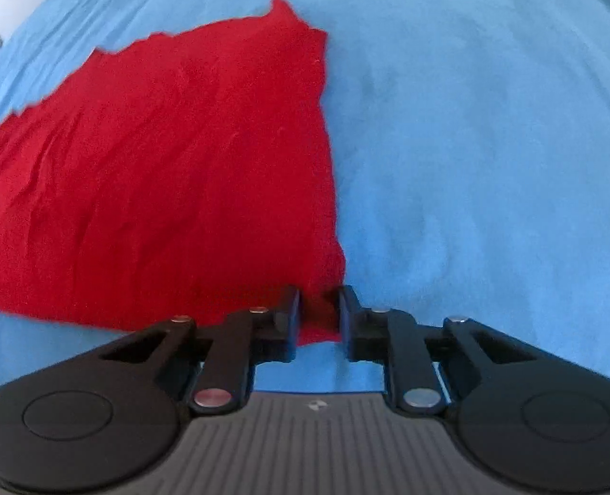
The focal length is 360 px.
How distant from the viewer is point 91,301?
16.4 centimetres

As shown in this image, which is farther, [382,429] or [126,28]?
[126,28]

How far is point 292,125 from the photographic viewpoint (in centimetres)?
17.2

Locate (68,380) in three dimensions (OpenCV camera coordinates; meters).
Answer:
(-0.048, 0.028, 0.058)

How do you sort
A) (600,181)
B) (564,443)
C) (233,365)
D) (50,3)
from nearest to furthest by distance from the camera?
1. (564,443)
2. (233,365)
3. (600,181)
4. (50,3)

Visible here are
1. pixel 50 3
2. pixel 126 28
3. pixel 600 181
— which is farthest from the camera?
pixel 50 3

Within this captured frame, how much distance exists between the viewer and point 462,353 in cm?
7.3

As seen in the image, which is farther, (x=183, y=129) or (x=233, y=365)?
(x=183, y=129)

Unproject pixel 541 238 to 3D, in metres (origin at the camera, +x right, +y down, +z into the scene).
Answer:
(0.099, -0.002, 0.126)

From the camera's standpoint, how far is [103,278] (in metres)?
0.17

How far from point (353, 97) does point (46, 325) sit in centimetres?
22.9

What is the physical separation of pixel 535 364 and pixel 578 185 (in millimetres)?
116

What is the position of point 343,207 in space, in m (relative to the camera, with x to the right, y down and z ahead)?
(0.018, -0.018, 0.161)

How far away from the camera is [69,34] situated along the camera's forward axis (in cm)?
35.8

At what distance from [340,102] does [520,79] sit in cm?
10.6

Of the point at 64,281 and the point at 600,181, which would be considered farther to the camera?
the point at 64,281

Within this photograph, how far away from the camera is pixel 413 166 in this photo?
159 millimetres

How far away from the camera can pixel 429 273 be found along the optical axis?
0.14 meters

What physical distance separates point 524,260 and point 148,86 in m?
0.25

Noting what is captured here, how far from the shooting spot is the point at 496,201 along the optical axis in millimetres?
137

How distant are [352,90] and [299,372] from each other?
15.1 centimetres

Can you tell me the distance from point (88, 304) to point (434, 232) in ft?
0.57

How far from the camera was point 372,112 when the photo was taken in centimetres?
17.8
